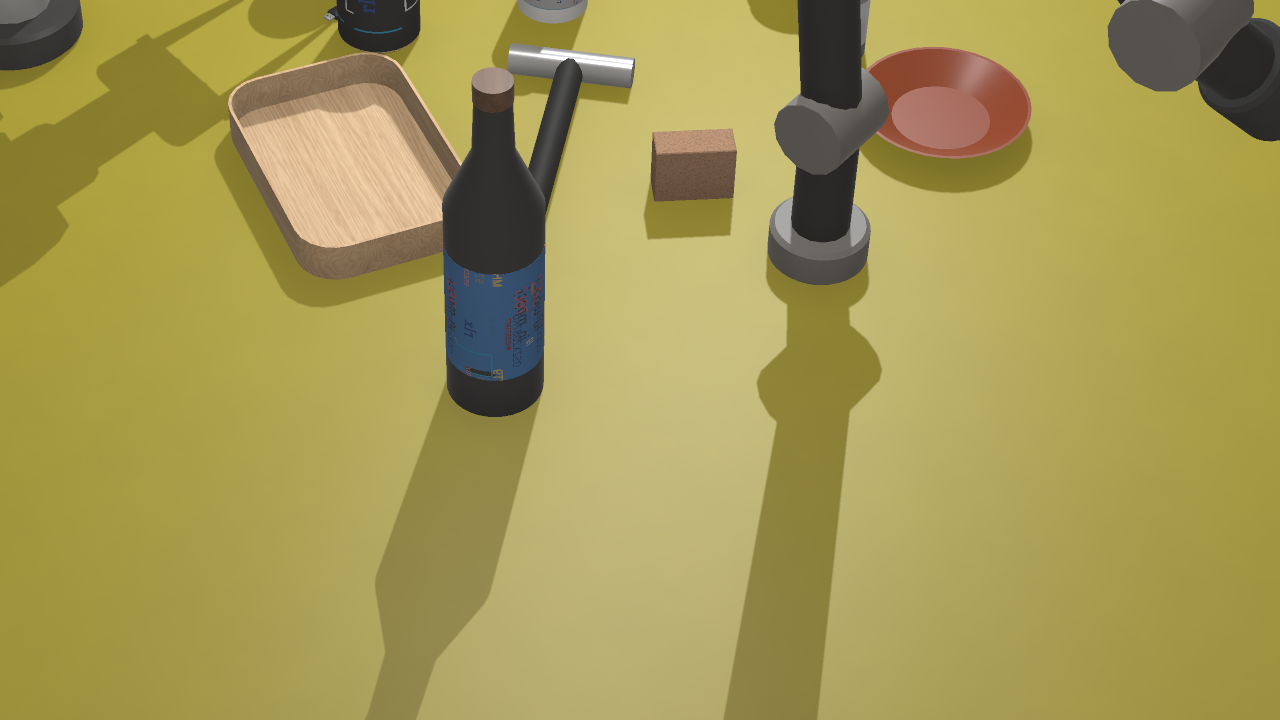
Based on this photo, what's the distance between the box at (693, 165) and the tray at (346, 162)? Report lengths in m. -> 0.30 metres
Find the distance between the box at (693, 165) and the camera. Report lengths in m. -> 2.20 metres
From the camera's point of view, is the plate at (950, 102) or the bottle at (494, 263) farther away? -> the plate
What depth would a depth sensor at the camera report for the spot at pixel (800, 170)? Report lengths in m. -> 2.10 metres
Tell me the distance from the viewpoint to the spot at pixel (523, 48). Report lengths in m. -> 2.32 metres
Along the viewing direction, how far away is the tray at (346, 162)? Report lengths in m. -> 2.24 metres
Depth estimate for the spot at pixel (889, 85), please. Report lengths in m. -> 2.33 metres
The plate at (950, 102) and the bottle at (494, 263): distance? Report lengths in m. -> 0.58 metres
